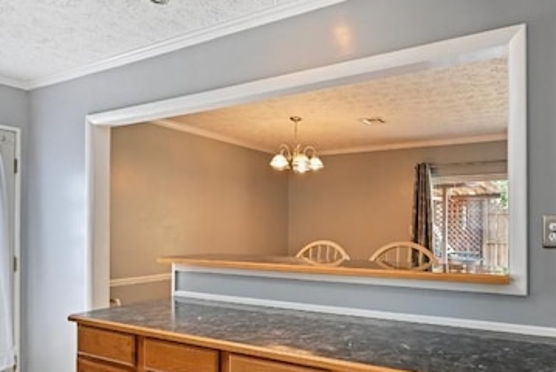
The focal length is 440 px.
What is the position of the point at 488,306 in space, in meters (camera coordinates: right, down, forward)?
(0.86, 0.49, 1.67)

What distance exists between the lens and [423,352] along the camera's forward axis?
1.42 m

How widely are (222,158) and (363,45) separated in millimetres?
3596

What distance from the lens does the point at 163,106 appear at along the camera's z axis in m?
2.87

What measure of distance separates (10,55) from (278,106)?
77.0 inches

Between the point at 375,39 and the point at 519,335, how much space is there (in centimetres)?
142

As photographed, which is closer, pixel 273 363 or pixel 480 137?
pixel 273 363

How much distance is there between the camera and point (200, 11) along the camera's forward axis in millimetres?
2488

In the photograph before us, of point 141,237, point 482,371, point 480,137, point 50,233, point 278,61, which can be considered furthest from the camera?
point 480,137

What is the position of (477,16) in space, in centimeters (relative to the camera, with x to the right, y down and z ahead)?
(83, -69, 181)

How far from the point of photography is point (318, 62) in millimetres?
2235

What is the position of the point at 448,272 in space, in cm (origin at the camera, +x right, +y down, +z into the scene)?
(75, 38, 183)

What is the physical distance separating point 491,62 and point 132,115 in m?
2.39

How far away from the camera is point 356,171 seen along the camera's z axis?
6.14m

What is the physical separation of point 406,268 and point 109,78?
241 centimetres

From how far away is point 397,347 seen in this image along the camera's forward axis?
4.87 ft

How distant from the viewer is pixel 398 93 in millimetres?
3606

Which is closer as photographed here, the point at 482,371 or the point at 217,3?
the point at 482,371

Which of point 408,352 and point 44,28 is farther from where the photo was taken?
point 44,28

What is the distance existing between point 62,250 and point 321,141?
10.9ft

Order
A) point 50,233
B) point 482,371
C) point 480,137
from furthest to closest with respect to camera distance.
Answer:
point 480,137
point 50,233
point 482,371

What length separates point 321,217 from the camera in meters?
6.40

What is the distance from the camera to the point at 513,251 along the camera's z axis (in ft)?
5.36
